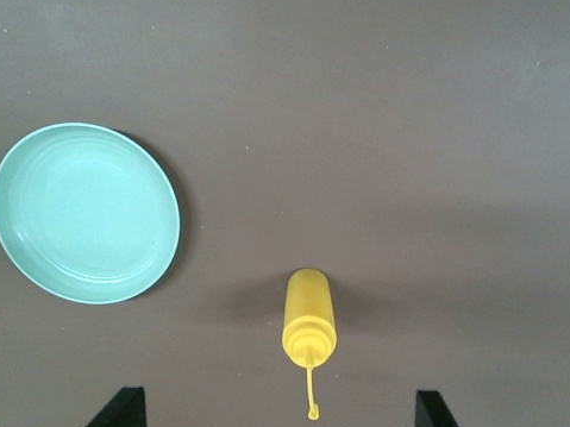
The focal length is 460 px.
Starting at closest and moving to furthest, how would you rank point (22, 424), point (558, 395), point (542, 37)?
point (542, 37) → point (558, 395) → point (22, 424)

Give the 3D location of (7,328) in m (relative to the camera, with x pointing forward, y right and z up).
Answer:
(0.566, -0.332, -0.139)

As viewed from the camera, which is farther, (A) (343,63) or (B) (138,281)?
(B) (138,281)

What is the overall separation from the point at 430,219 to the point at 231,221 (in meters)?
0.222

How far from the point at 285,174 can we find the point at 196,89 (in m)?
0.126

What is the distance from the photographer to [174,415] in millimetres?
582

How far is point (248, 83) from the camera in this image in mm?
486

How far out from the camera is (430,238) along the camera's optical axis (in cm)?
51.2

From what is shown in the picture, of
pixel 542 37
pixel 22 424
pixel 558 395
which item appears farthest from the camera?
pixel 22 424

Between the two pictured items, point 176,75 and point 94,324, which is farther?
point 94,324

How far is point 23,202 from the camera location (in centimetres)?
51.7

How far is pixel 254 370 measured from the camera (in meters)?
0.561

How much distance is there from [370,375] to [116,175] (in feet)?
1.239

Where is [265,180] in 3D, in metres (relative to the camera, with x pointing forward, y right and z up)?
(0.508, -0.020, 0.036)

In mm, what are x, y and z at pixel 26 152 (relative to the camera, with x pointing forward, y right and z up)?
(496, -267, 62)

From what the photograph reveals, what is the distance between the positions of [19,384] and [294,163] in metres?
0.441

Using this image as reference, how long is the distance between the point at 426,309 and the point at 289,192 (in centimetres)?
21.3

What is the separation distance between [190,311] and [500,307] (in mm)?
367

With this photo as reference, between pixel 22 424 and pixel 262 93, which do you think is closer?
pixel 262 93

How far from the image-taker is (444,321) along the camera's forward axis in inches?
21.00

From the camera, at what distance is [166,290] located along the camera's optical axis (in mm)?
544

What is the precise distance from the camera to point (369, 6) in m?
0.463

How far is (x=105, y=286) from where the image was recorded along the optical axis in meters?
0.532
